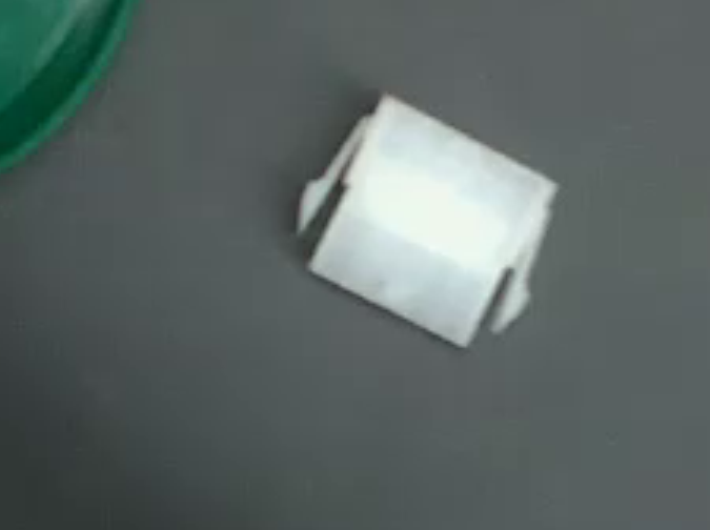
1. Give me the width of the white terminal, please.
A. 6.2 centimeters
B. 12.9 centimeters
C. 1.4 centimeters
D. 3.0 centimeters
D
2. What's the depth to the white terminal?
A. 53.0 centimeters
B. 11.2 centimeters
C. 24.4 centimeters
D. 115.3 centimeters
C
